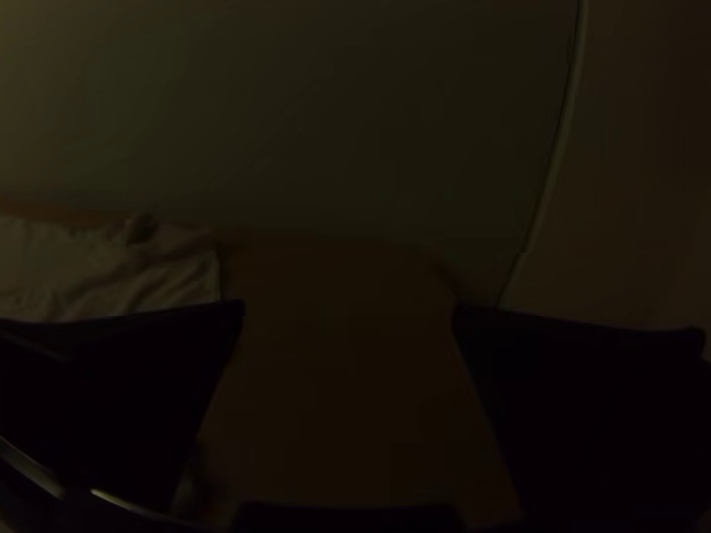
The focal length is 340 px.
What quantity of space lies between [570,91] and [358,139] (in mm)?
472

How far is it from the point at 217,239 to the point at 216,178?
0.373ft

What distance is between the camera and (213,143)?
1.596 feet

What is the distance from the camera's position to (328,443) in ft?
0.78

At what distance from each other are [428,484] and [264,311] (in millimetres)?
243

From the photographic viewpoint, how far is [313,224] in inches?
23.59

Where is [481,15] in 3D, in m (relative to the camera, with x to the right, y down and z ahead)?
(0.230, -0.437, 0.449)

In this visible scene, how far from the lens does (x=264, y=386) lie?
0.27 m

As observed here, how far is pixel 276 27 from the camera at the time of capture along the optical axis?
412 millimetres

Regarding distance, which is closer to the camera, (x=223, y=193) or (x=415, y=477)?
(x=415, y=477)

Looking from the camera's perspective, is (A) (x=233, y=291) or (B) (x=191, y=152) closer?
(A) (x=233, y=291)

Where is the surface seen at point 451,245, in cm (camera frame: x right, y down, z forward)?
(19.7, -4.1, 67.8)

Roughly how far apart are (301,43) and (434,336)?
18.10 inches

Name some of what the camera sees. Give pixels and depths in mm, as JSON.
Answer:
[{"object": "shirt", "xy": [72, 271], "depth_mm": 319}]

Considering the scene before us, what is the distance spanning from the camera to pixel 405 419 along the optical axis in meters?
0.27

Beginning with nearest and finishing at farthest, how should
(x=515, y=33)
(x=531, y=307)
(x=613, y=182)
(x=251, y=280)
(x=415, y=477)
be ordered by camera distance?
(x=415, y=477) < (x=251, y=280) < (x=515, y=33) < (x=613, y=182) < (x=531, y=307)

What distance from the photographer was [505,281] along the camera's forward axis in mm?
759

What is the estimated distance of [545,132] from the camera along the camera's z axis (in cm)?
58.4
